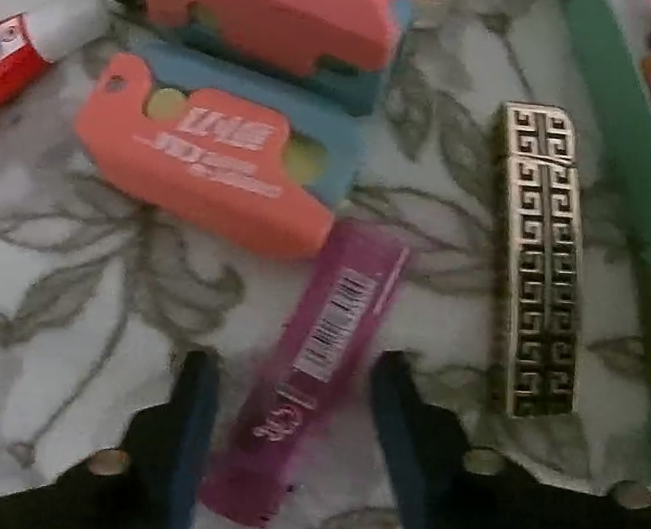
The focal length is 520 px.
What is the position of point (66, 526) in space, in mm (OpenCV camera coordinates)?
(-38, 41, 64)

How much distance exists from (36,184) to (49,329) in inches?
1.59

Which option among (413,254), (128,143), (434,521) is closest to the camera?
(434,521)

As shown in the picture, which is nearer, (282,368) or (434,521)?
(434,521)

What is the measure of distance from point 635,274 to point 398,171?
73 mm

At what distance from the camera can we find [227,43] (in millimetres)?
112

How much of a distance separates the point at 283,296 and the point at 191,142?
0.042 meters

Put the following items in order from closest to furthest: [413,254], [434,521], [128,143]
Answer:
[434,521]
[128,143]
[413,254]

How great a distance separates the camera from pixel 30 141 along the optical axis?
12.6cm

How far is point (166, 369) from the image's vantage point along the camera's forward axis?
12.0 centimetres

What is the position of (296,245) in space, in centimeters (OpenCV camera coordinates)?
(-0.6, -0.4, 10.8)

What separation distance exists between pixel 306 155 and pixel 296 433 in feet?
0.203

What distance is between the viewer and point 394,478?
3.63 inches

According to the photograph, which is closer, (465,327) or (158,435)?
(158,435)

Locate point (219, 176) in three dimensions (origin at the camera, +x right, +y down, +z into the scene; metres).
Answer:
(-0.022, -0.018, 0.103)

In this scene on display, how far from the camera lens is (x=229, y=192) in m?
0.102

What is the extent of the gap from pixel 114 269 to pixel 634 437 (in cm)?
14.8

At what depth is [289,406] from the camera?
0.114 meters

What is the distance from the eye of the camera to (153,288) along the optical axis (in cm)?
12.2

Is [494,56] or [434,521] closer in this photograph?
[434,521]

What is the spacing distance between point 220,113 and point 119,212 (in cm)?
4.1

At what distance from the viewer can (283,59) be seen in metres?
0.110

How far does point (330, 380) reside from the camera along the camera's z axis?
0.115 metres
